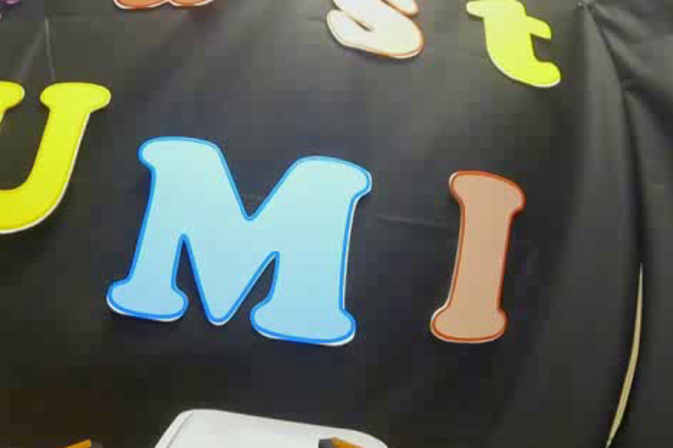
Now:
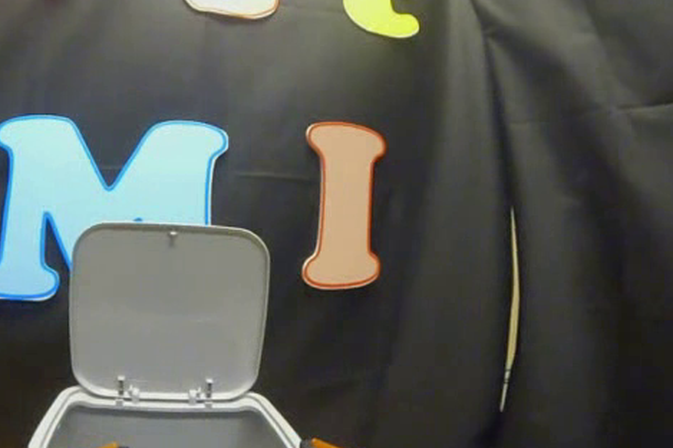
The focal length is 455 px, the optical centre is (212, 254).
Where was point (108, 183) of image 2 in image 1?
[248, 212]
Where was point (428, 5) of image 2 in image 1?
[568, 53]
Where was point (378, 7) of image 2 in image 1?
[520, 54]
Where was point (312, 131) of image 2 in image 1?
[454, 179]
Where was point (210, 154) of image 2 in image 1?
[352, 194]
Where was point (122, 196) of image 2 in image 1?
[262, 227]
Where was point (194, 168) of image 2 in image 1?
[335, 207]
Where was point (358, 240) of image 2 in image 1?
[489, 294]
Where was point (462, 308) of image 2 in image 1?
[579, 372]
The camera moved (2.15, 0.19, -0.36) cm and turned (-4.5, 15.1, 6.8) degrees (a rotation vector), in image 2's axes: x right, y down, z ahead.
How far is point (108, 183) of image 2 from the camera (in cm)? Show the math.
Match in image 1: (248, 212)
Lens distortion: too large to triangulate
Depth by eye ≈ 62.1 cm
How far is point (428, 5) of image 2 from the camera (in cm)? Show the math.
Match in image 1: (568, 53)
Lens distortion: too large to triangulate
Depth by eye ≈ 77.8 cm
